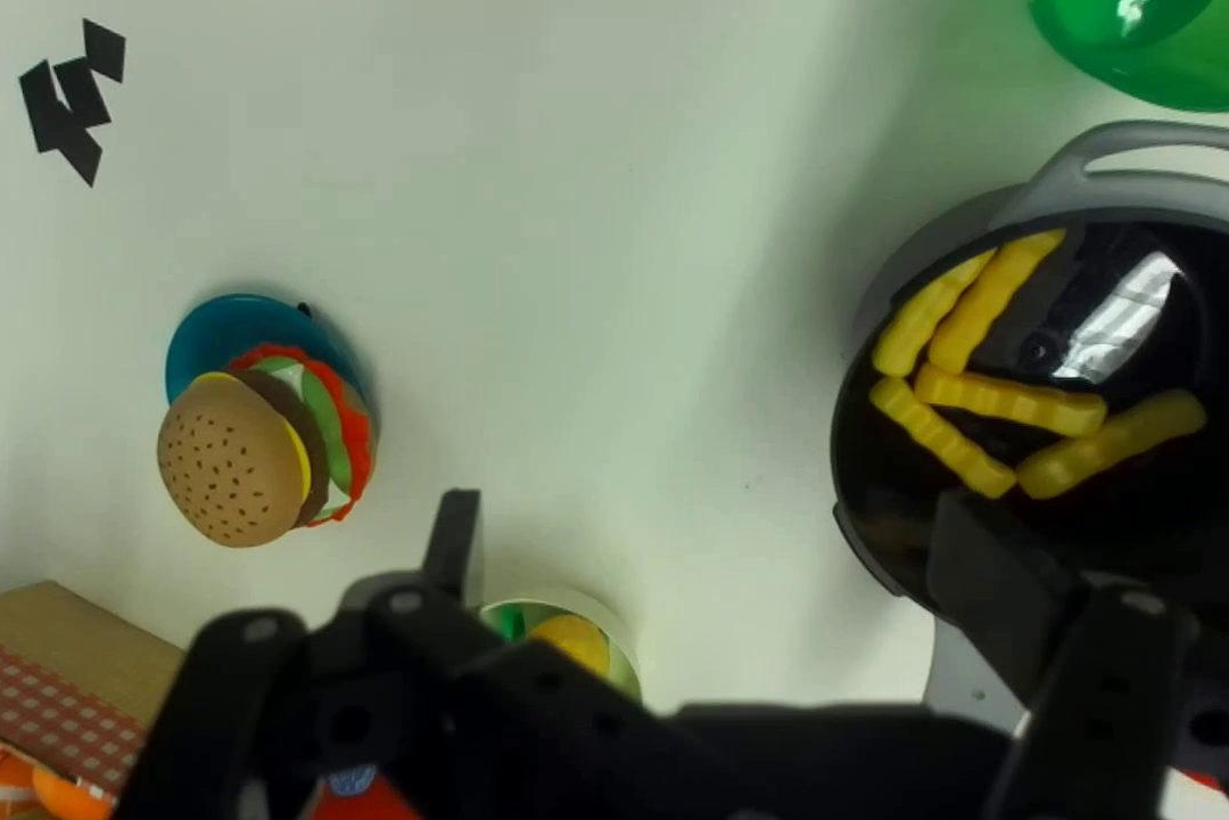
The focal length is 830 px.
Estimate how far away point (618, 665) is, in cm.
31.4
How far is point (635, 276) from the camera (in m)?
0.299
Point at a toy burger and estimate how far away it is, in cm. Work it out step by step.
Position in the image: (267, 431)
Edges: (157, 447), (360, 383)
Apparent span = sqrt((360 - 157)^2 + (447 - 383)^2) = 213 px
Physical span: about 7.8 cm
Depth = focal length * physical span / apparent span = 830 * 7.8 / 213 = 30.4 cm
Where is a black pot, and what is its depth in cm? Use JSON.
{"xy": [1132, 320], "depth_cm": 25.3}
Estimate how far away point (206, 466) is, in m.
0.297
